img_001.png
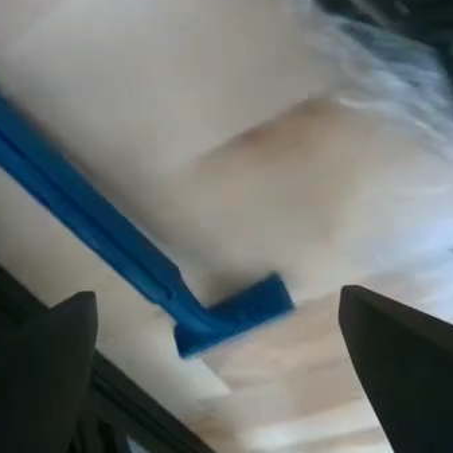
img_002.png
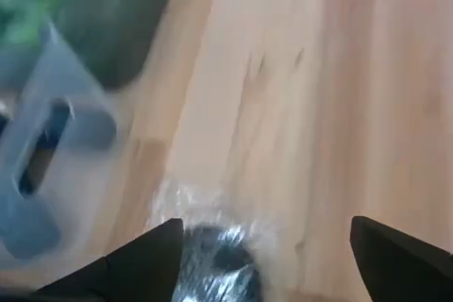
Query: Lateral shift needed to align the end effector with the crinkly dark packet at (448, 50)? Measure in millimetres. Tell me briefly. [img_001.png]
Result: Should be 40mm to the right.
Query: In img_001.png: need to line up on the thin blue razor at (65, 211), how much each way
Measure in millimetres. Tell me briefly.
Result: 39mm to the left and 19mm up.
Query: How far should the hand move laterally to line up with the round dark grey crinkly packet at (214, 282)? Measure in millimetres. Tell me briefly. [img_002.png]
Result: Probably 27mm to the left.
